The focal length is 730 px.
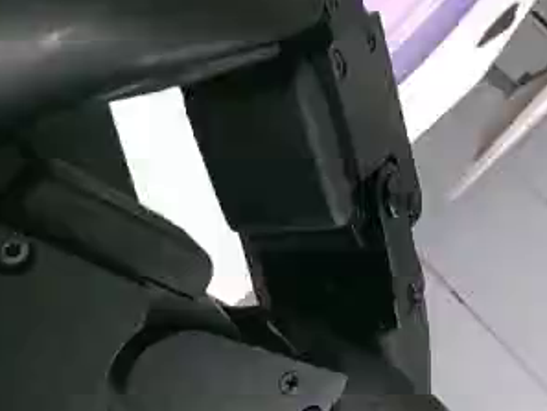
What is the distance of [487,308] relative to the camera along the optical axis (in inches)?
71.53

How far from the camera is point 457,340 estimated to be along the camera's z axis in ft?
5.861

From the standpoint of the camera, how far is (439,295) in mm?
1822

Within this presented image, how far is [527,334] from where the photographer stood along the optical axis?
179.8 centimetres

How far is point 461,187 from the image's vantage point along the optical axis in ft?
5.334

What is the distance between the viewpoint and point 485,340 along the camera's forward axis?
178.9 centimetres

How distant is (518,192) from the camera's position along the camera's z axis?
193.0 cm
